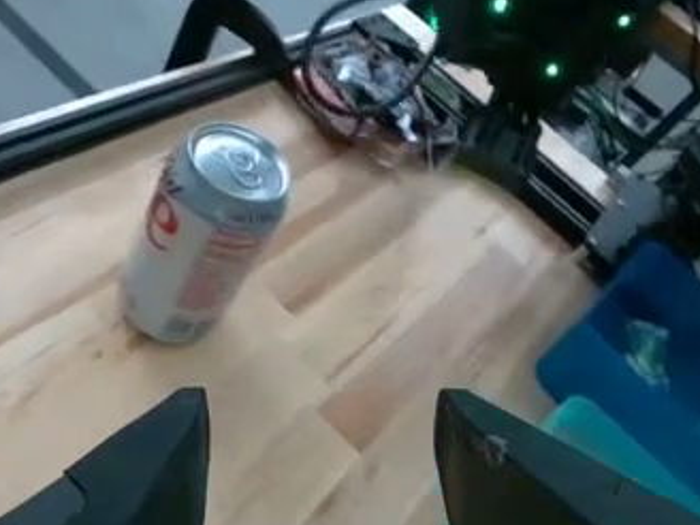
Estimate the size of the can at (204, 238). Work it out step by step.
Actual size ≈ 12.6 cm
Endpoints: (164, 340), (247, 132)
Apparent size = sqrt((247 - 164)^2 + (340 - 132)^2) = 224 px
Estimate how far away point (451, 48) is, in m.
0.495
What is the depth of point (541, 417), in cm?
50.8
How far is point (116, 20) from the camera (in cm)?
218.8
